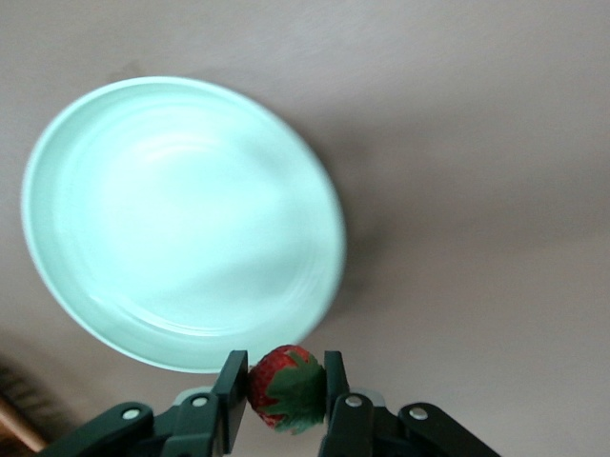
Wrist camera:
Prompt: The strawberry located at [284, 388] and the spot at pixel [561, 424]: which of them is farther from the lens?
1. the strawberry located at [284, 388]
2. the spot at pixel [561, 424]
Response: 2

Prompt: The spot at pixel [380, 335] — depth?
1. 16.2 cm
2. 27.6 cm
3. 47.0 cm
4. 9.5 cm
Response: 2

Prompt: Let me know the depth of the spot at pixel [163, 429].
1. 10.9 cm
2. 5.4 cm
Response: 1

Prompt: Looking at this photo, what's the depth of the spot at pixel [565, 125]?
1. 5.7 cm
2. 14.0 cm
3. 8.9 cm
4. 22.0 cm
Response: 4

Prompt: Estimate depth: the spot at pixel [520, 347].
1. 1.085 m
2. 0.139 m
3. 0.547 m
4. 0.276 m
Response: 4

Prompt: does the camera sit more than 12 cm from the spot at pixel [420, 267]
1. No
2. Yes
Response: 2

